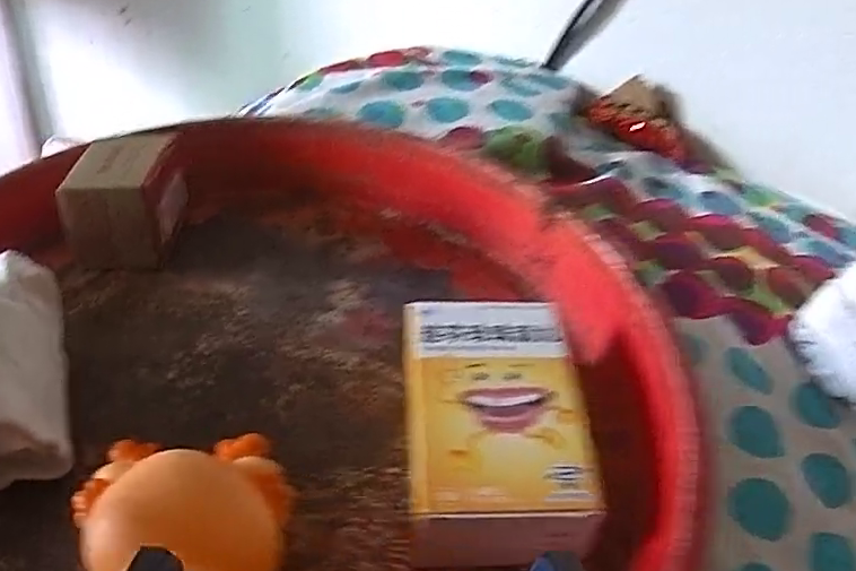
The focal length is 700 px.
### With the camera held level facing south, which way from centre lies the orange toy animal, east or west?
east

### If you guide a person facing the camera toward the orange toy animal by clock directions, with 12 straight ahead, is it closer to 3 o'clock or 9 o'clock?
3 o'clock

